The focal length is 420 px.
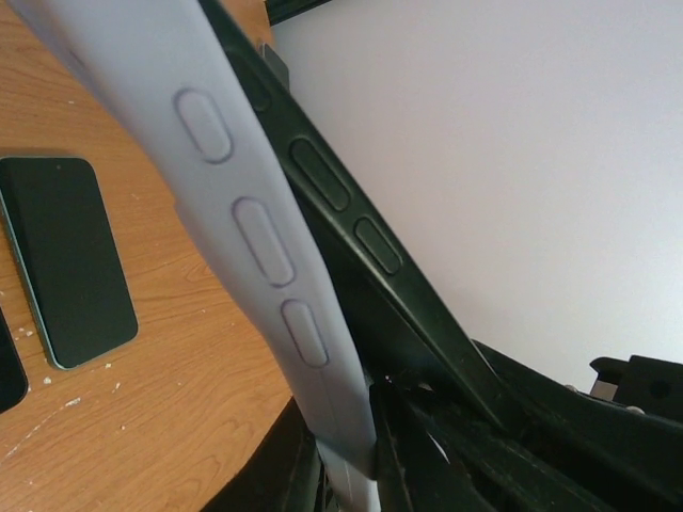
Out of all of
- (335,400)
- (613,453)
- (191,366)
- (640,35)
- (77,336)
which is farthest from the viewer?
(640,35)

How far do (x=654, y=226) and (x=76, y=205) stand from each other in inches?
27.30

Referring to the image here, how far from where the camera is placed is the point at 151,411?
0.344 m

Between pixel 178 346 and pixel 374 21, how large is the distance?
573 millimetres

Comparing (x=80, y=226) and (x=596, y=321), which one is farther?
(x=596, y=321)

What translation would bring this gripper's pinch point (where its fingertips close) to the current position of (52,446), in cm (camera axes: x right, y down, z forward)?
(-18.9, 8.9, 17.6)

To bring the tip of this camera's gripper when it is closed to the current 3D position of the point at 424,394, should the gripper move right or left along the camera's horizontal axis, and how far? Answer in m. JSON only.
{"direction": "right", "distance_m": 0.017}

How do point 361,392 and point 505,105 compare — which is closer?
point 361,392

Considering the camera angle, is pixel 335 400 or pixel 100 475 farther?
pixel 100 475

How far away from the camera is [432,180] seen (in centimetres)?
67.4

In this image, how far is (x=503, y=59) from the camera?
0.608 m

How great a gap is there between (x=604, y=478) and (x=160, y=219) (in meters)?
0.379

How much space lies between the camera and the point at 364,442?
7.2 centimetres

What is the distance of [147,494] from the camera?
32.8cm

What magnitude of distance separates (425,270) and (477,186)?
0.527ft

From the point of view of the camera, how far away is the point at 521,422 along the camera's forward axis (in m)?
0.095

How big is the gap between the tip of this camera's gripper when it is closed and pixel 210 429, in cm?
35.7

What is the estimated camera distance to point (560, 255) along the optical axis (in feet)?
2.060

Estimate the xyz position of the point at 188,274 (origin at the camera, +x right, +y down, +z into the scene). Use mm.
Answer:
(-147, 17, 409)

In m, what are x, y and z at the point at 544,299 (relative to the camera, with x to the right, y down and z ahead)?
(0.322, 0.065, 0.648)

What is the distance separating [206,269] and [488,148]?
45.6cm

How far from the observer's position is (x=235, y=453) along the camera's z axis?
42.7cm

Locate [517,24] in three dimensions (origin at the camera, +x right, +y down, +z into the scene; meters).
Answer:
(0.257, -0.335, 0.594)

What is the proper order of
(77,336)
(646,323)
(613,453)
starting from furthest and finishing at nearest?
(646,323), (77,336), (613,453)

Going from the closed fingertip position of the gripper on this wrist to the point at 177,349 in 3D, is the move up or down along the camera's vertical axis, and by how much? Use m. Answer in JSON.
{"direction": "down", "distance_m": 0.050}

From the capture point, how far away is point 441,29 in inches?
24.79

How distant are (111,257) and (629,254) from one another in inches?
25.81
